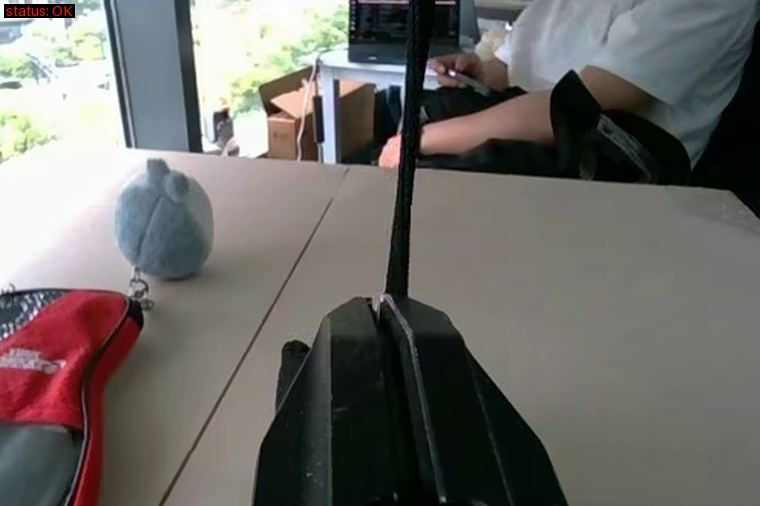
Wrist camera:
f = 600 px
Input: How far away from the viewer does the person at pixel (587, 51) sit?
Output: 87.2 cm
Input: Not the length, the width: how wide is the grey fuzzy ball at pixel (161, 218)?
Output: 6.9 cm
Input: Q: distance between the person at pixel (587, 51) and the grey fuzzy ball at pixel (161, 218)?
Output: 75.6 cm
